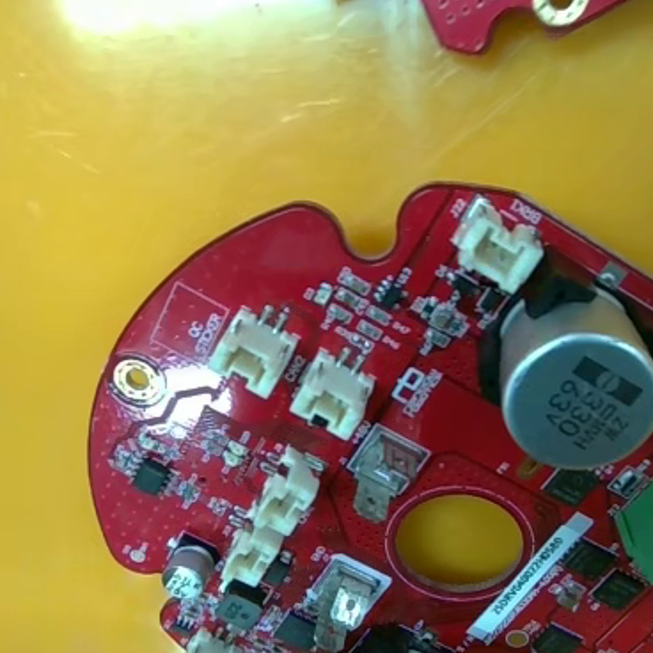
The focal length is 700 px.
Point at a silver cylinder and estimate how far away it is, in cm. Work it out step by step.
Location: (579, 385)
Edge pixels: (569, 304), (592, 468)
Size in pixels = sqrt((592 - 569)^2 + (468 - 304)^2) = 166 px
True size ≈ 1.9 cm
Depth = focal length * true size / size in pixels = 700 * 1.9 / 166 = 8.0 cm
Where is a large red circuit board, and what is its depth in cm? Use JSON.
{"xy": [440, 401], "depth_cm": 9.2}
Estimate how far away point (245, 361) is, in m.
0.089
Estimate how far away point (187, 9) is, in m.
0.092
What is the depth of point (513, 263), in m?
0.079
